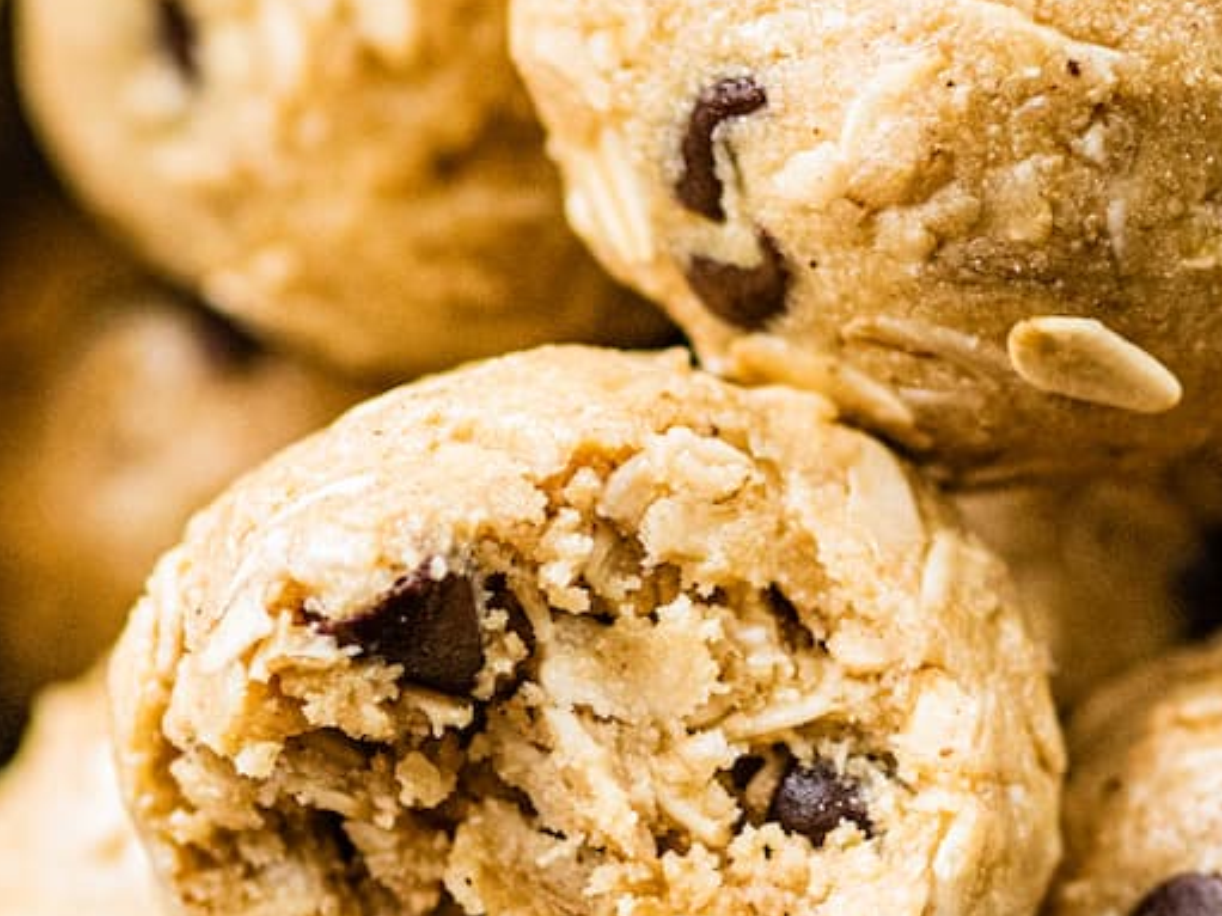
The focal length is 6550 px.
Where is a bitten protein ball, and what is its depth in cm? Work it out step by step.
Location: (587, 776)
Opposite edges: (115, 718), (1048, 833)
Apparent size = √((1048 − 115)² + (833 − 718)²) = 940 px
Real size ≈ 3.8 cm
Depth = focal length × real size ÷ apparent size = 6550 × 3.8 ÷ 940 = 26.5 cm
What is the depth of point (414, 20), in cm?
29.8
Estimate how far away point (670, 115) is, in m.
0.271
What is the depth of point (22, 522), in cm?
33.4
